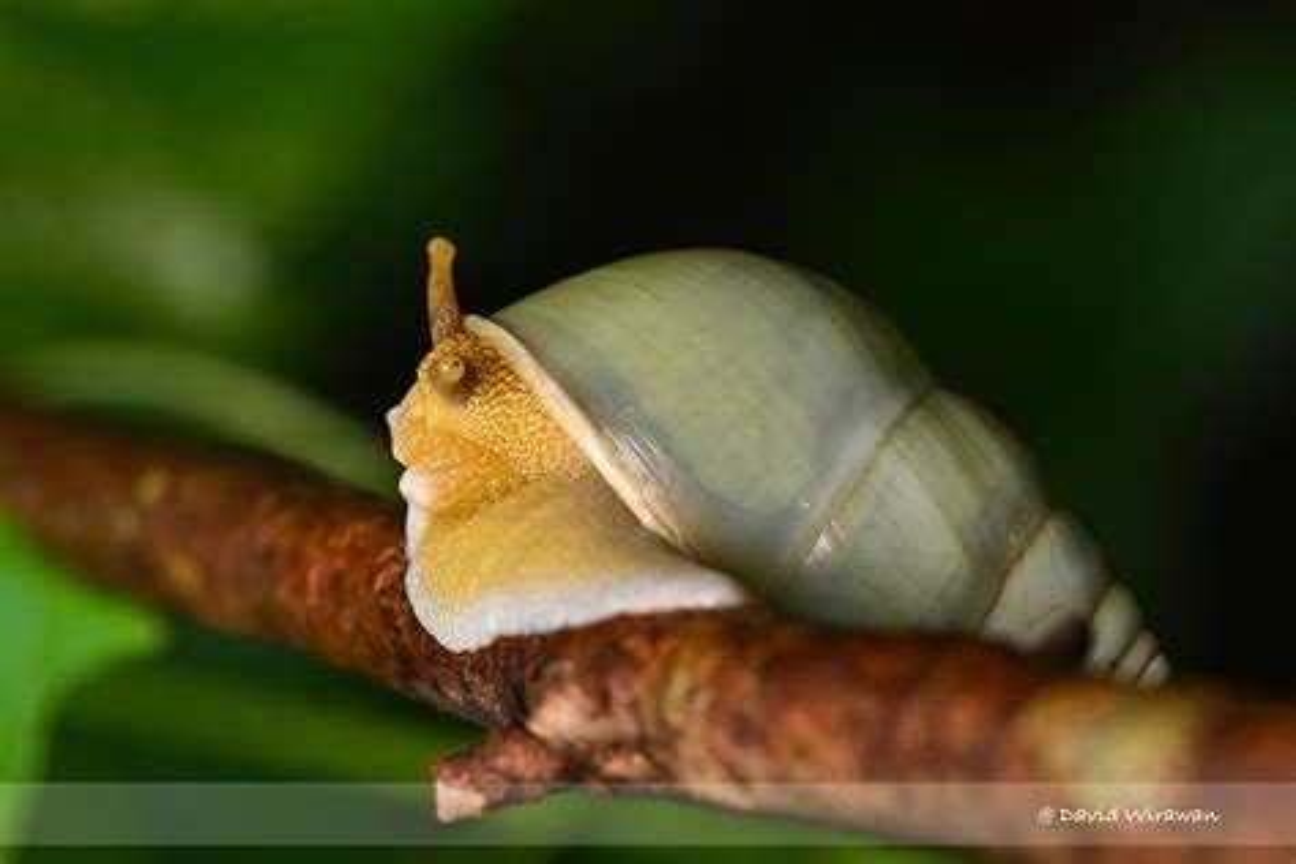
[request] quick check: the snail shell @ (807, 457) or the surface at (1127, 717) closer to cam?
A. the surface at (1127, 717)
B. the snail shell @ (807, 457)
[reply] A.
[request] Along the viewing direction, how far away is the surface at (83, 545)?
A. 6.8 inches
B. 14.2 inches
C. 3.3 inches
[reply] A.
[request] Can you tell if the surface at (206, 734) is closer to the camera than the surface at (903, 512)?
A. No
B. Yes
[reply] A.
